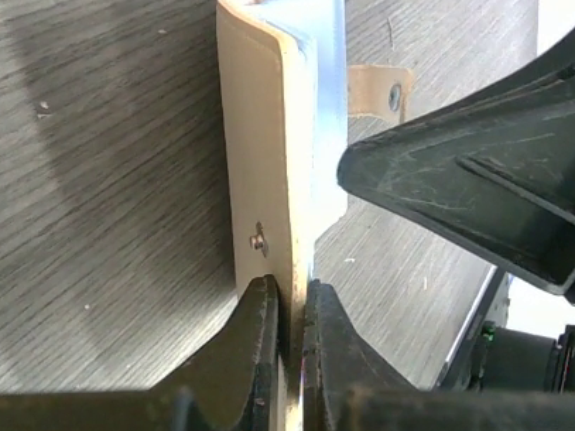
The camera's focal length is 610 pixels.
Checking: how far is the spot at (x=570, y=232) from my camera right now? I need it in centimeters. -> The depth is 19.4 cm.
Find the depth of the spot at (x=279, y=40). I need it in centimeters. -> 11.6 cm or so.
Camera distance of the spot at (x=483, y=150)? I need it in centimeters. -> Close to 18.5 cm.
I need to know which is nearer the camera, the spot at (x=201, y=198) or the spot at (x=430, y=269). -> That's the spot at (x=201, y=198).
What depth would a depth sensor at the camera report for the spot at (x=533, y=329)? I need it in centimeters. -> It's about 56.9 cm away.
